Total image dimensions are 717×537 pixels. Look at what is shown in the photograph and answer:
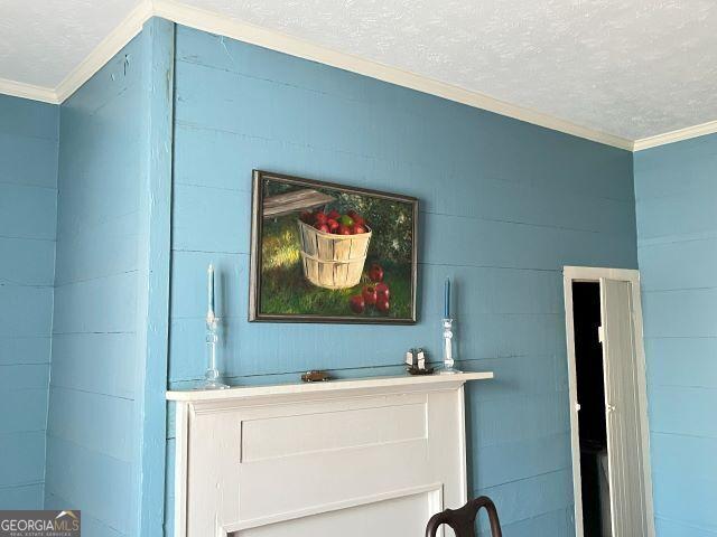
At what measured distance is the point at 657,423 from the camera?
3.40 metres

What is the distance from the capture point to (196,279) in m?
1.99

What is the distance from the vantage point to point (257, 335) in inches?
82.7

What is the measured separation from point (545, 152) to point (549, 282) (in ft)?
2.04

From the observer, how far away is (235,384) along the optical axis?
2.04 m

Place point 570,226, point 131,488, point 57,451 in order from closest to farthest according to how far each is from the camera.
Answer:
point 131,488 < point 57,451 < point 570,226

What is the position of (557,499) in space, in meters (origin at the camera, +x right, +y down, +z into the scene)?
(0.91, 1.05, 2.96)

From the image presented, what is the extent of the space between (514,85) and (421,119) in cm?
43

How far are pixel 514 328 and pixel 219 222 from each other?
148 cm

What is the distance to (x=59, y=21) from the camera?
2068 millimetres

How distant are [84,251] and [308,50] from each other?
1.08 m

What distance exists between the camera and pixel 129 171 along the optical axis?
207 cm

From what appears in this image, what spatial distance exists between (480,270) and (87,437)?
165cm

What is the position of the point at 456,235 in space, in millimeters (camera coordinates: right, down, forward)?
(409, -138, 2717)

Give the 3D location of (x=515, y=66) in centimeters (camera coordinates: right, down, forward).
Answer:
(60, -78, 250)

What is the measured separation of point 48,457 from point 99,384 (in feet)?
1.87

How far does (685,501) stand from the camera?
10.8 feet

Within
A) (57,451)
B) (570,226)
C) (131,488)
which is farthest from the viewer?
(570,226)

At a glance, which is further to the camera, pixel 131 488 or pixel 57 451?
pixel 57 451

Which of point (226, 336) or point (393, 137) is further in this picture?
point (393, 137)

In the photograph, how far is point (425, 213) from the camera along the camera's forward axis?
8.57 feet

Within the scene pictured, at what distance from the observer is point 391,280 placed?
244 centimetres
